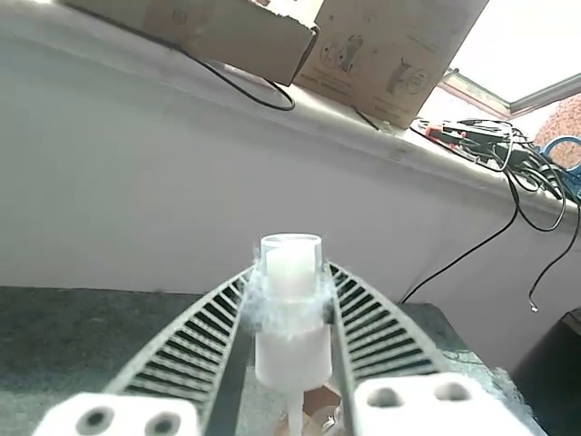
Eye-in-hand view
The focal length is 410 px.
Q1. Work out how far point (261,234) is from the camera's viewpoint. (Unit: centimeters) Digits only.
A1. 50

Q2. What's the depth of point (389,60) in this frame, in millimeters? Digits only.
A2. 441

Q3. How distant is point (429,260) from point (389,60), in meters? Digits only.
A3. 0.35

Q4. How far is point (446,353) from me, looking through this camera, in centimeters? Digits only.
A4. 62

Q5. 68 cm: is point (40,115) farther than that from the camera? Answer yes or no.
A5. no

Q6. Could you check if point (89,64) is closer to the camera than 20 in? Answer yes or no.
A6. yes

